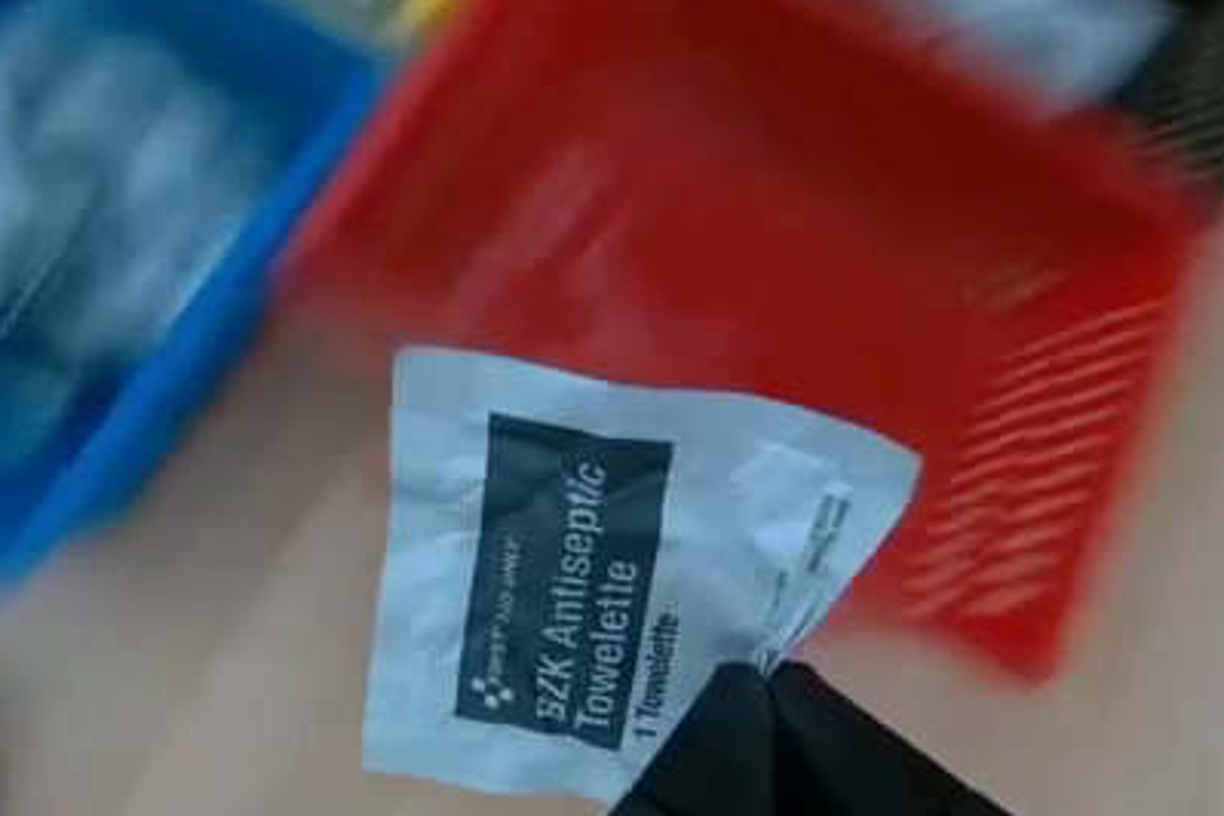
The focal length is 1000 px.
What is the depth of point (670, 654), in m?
0.11
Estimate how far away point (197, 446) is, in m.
0.20
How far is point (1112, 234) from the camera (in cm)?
21.6
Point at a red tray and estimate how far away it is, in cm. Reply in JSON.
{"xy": [679, 191], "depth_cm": 23.7}
